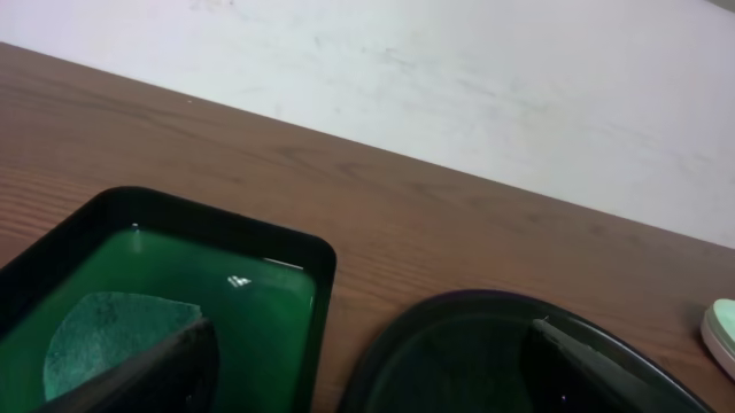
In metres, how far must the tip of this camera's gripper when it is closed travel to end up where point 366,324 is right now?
0.224

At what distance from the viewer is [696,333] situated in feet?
1.507

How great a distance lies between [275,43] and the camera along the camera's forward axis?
20.32 inches

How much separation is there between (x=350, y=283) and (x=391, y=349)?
3.00 inches

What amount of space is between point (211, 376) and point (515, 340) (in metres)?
0.314

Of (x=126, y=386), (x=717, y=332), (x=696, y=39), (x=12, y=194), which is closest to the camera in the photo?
(x=126, y=386)

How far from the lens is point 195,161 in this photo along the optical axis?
0.421 metres

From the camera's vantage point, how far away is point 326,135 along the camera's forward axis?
1.934 ft

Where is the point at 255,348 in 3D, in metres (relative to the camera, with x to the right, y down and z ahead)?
(-0.080, 0.098, 0.257)

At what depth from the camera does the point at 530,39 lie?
0.533 meters

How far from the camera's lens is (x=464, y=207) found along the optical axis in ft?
1.767

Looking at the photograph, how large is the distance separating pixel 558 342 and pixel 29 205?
38.2 cm

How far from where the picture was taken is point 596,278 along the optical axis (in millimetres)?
493

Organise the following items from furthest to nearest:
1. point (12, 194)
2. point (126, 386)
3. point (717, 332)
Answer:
point (717, 332)
point (12, 194)
point (126, 386)

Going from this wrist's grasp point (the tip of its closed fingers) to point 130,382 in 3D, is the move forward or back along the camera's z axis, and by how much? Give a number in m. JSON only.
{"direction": "back", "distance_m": 0.032}

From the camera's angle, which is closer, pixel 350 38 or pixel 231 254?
pixel 231 254

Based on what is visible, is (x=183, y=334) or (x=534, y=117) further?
(x=534, y=117)

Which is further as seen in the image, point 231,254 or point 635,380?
point 231,254

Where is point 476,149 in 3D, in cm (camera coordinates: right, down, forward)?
(17.7, -9.6, 62.4)

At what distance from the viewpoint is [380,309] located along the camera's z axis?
32.9 cm

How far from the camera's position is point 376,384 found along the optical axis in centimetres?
26.2

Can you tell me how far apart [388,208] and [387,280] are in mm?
129

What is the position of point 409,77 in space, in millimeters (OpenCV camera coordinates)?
(58, -192, 552)

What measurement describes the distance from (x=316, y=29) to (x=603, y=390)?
53.6cm

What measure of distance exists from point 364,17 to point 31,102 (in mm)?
407

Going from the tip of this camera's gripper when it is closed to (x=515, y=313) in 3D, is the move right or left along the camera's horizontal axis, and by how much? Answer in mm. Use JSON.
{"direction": "right", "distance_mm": 144}

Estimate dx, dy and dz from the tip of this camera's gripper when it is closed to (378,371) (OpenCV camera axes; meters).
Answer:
(0.007, 0.086, 0.175)
